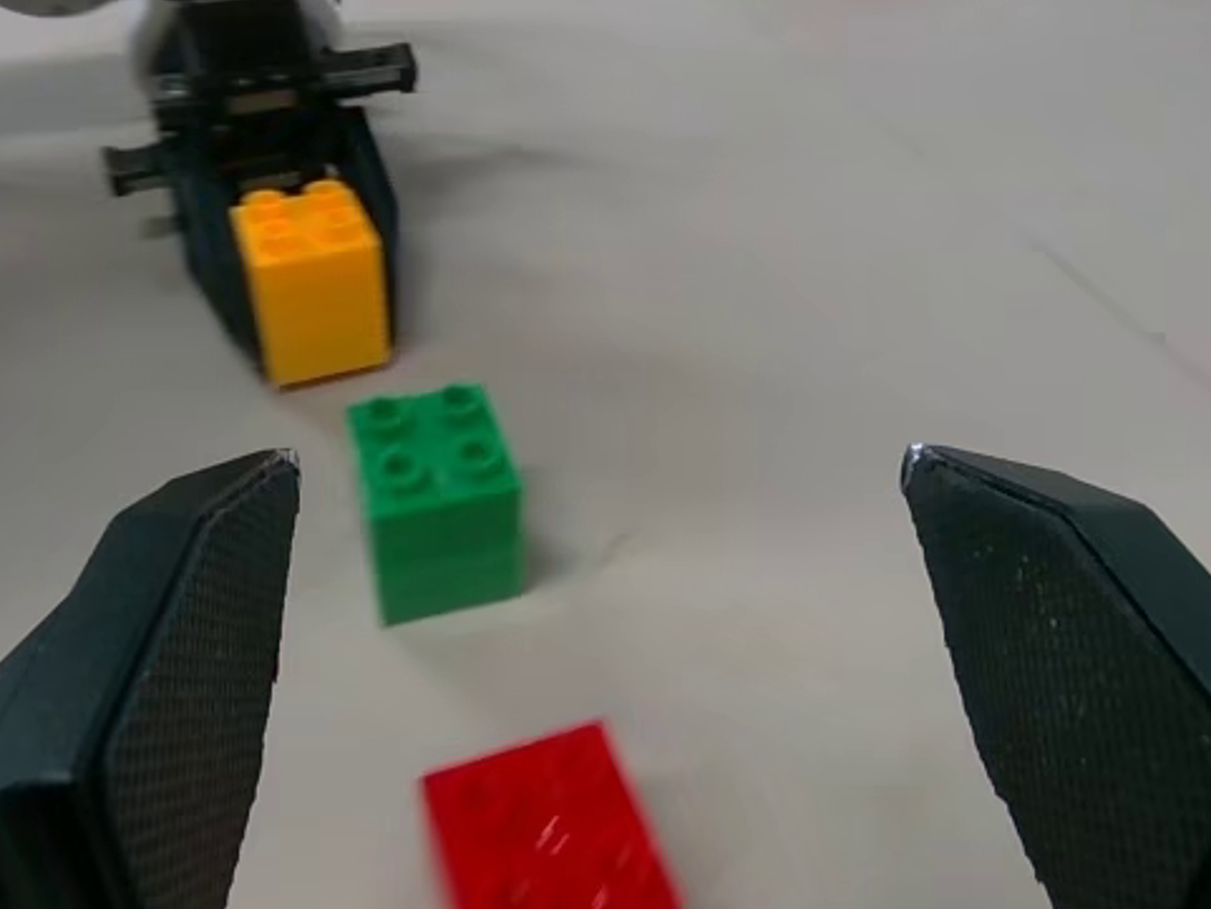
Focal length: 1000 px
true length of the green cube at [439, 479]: 46 millimeters
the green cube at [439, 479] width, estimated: 29 millimeters
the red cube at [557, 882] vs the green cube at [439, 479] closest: the red cube
